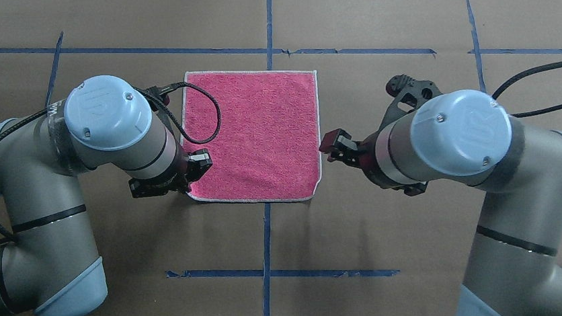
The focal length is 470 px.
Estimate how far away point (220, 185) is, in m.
0.801
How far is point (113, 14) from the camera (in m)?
0.926
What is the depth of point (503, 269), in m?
0.441
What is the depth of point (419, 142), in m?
0.444
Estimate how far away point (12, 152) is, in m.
0.483
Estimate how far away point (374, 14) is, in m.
0.930
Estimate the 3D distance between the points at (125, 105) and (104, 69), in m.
0.456
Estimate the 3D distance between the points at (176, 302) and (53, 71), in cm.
47.1
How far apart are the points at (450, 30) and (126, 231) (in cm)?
70.0
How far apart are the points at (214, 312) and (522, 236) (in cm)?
48.5
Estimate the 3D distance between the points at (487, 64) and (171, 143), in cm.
62.5
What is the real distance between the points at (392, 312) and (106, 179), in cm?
51.9
